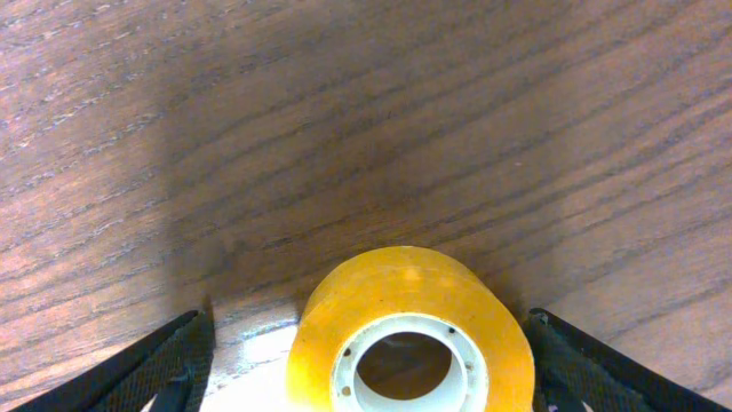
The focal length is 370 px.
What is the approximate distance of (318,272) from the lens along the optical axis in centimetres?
9.6

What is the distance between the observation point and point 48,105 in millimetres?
90

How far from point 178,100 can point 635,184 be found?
0.116m

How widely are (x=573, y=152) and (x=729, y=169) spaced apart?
0.040 metres

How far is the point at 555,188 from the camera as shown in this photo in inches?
3.67

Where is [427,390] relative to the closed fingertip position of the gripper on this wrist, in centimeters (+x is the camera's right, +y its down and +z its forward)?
(1.8, 1.6, 0.5)

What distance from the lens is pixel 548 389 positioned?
0.262 ft

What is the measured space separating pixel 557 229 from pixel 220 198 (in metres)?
0.086

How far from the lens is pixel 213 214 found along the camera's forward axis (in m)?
0.094

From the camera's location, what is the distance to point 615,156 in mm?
92

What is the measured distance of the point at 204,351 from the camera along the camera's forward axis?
8.9 cm

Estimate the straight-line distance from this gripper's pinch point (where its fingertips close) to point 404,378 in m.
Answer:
0.017

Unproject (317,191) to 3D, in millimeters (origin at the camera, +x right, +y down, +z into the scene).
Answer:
(-11, -3, 93)

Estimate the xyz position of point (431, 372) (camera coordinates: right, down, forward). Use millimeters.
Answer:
(19, 45, 99)

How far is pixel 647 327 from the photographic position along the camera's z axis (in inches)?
3.87

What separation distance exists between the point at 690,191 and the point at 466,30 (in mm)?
70

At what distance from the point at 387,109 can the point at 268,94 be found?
2.9 centimetres

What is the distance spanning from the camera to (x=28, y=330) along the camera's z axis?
0.098m

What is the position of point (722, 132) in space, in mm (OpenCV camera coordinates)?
(90, -18, 92)

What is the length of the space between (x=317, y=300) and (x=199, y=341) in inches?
1.17

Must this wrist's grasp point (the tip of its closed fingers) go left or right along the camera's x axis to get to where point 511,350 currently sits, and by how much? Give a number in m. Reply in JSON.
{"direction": "right", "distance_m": 0.032}
